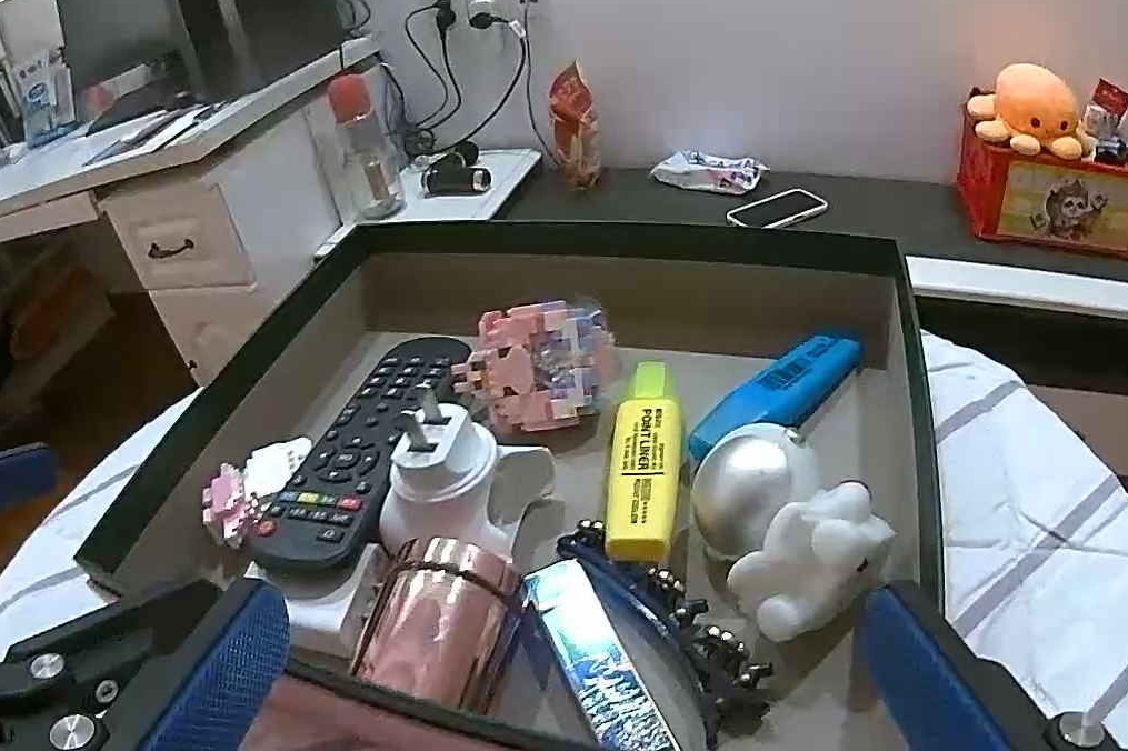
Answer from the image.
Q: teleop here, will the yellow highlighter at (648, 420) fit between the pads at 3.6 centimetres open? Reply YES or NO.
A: YES
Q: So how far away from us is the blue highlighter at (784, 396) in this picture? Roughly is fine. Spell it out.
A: twenty-seven centimetres
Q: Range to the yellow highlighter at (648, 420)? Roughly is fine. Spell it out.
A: twenty-six centimetres
